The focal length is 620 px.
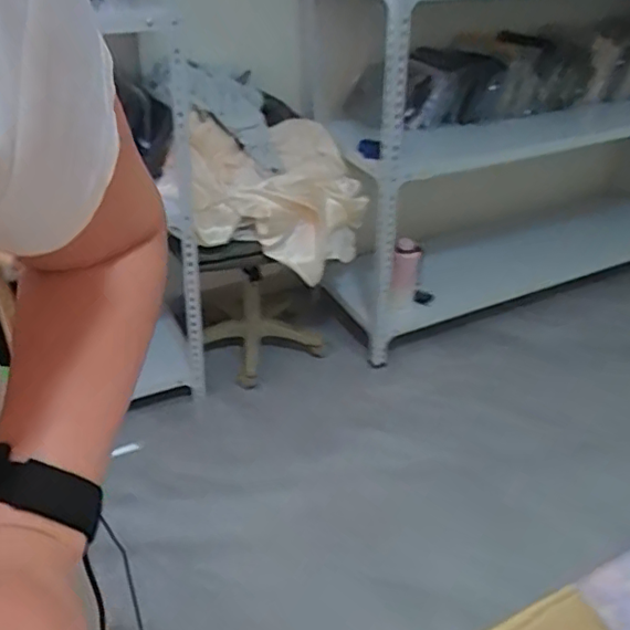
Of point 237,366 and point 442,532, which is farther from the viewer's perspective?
point 237,366

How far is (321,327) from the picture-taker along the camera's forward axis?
197.6 cm

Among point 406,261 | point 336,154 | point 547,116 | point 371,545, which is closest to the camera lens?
point 371,545

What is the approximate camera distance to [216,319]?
75.69 inches

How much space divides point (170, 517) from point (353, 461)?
49.7 cm

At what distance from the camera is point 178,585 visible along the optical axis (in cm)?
123.0

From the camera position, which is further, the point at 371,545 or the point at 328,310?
the point at 328,310

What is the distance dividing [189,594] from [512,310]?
4.770 ft

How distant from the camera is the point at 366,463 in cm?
160.9

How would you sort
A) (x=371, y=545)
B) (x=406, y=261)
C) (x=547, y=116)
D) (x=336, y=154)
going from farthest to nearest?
1. (x=547, y=116)
2. (x=406, y=261)
3. (x=336, y=154)
4. (x=371, y=545)

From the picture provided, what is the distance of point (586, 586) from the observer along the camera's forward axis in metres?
0.473

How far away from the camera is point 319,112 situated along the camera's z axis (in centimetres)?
171.5

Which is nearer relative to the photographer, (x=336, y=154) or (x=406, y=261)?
(x=336, y=154)

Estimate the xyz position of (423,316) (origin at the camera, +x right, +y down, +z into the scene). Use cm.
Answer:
(33.7, 0.5, 191.3)

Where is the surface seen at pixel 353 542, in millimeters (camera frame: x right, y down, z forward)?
(85, 506, 1375)

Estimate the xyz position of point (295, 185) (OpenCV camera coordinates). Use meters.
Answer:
(-0.047, -0.317, 1.509)

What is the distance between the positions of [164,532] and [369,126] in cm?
111.0

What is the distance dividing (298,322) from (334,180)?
58.4 centimetres

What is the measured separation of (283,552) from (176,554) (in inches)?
8.78

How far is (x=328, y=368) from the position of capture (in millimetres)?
1912

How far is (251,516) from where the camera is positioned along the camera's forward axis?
1390 millimetres

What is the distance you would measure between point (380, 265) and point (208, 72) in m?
0.667

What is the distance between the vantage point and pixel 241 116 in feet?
5.054
